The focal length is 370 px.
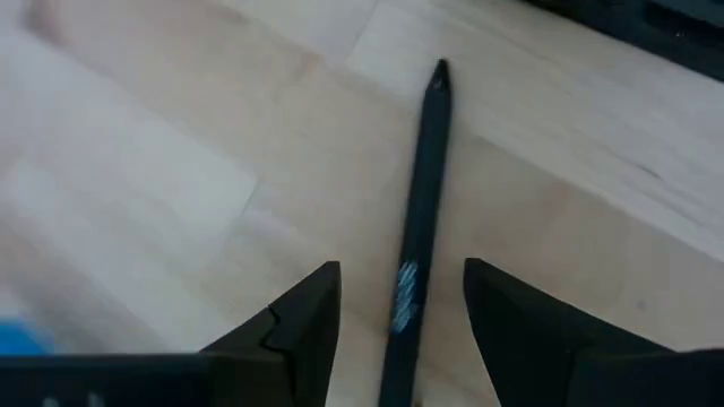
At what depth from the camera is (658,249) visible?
0.111m

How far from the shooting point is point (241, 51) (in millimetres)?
140

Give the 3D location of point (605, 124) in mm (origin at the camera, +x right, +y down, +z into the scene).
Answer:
(76, -26, 114)

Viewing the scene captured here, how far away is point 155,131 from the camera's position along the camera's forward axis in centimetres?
14.6

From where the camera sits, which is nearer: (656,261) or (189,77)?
(656,261)

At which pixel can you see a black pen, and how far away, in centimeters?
(417,244), 11.9 centimeters

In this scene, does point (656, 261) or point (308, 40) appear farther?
point (308, 40)

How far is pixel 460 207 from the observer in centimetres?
12.2

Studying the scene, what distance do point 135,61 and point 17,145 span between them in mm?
69

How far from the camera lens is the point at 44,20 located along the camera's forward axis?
0.539 ft

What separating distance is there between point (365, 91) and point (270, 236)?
6.2 cm

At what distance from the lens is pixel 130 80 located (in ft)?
0.495

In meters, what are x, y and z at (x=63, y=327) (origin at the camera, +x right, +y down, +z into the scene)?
(-0.125, 0.050, 0.151)

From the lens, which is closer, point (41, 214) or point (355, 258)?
point (355, 258)

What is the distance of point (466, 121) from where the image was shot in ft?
0.402

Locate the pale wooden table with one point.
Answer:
(170, 147)

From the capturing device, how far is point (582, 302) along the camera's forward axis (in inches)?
4.50

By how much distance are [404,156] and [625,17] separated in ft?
0.260
